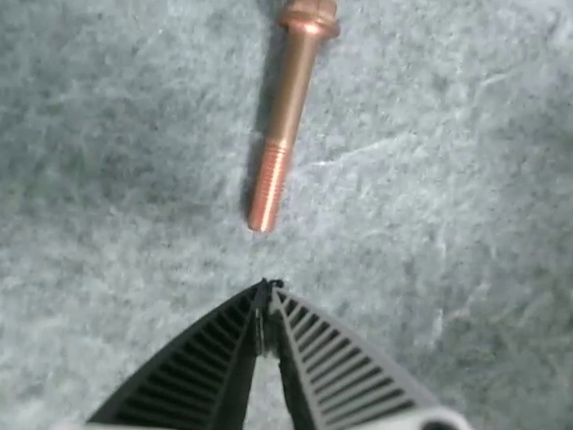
Along the viewing direction, how far away is pixel x=199, y=316? Tell me briefly. Answer: By my estimate, pixel x=199, y=316 is 155 millimetres from the camera.
does pixel x=518, y=325 exceed 200 millimetres in distance from the camera
(yes/no) Answer: No
Depth comparison between pixel x=342, y=423 and pixel x=218, y=283: which is farther? Use a full sentence. Answer: Of pixel x=342, y=423 and pixel x=218, y=283, the one sitting further away is pixel x=218, y=283.
